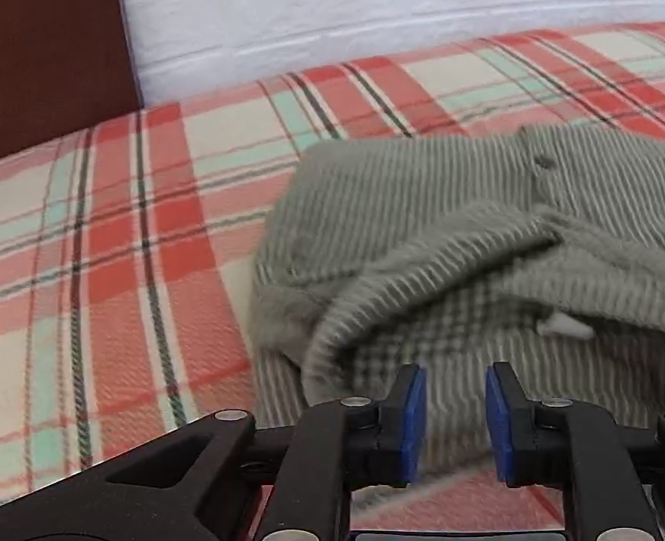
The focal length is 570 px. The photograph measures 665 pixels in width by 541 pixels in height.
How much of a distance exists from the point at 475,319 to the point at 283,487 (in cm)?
15.8

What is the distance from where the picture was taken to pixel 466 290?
228mm

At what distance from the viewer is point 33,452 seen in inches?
9.71

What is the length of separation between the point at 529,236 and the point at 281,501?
18.7 cm

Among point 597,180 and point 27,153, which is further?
point 27,153

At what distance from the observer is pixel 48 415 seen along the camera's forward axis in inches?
10.37

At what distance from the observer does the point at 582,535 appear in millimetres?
61

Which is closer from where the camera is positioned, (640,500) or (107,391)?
(640,500)

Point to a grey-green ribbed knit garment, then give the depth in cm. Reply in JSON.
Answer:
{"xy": [512, 273], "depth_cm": 22.5}

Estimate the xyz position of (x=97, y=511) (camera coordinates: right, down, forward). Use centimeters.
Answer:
(-3.5, 3.4, 7.2)

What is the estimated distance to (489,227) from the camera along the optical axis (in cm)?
23.7

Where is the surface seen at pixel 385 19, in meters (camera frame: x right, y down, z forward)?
(0.049, -0.270, 0.575)

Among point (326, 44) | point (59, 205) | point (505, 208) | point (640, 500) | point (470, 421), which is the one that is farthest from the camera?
point (326, 44)

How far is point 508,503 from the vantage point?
0.203 meters

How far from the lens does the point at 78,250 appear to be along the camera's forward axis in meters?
0.365

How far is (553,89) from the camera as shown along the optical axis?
1.493 feet

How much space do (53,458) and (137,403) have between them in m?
0.054

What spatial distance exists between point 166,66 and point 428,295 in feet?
1.441
